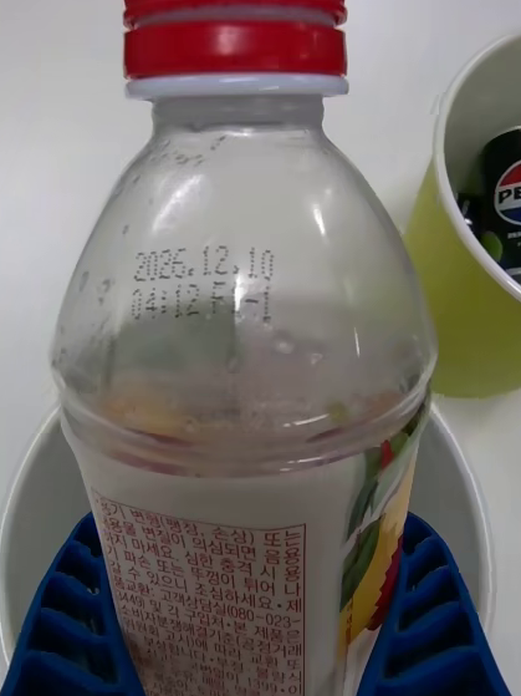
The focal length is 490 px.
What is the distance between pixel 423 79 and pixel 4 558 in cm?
59.2

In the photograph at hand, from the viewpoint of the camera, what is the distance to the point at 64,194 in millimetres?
492

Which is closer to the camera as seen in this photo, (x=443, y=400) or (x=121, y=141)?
(x=443, y=400)

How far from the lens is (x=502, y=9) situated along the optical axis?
578mm

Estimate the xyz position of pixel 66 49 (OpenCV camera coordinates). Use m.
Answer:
(-0.216, -0.332, 0.544)

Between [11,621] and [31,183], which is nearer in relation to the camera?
[11,621]

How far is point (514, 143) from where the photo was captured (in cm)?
34.5

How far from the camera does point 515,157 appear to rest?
1.123 feet

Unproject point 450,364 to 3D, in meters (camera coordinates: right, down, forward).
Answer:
(0.146, 0.013, 0.373)

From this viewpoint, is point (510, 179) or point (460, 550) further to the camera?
point (510, 179)

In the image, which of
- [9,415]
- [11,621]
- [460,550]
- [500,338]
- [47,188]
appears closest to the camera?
[11,621]

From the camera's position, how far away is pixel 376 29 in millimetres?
564

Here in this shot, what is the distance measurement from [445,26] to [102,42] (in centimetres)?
39.3

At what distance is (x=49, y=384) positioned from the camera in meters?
0.438

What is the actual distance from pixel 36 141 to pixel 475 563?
54.0 centimetres

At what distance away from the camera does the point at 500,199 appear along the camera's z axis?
0.343 meters

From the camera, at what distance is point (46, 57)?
0.539 m

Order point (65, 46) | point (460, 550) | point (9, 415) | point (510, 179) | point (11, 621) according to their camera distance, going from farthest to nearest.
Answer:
point (65, 46) → point (9, 415) → point (510, 179) → point (460, 550) → point (11, 621)

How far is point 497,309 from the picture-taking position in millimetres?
263

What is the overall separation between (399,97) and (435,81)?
1.90 inches

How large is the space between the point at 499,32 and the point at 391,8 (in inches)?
5.05

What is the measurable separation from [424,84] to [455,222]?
37.9cm

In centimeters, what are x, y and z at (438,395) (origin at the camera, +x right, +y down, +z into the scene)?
(16.4, 4.4, 45.0)
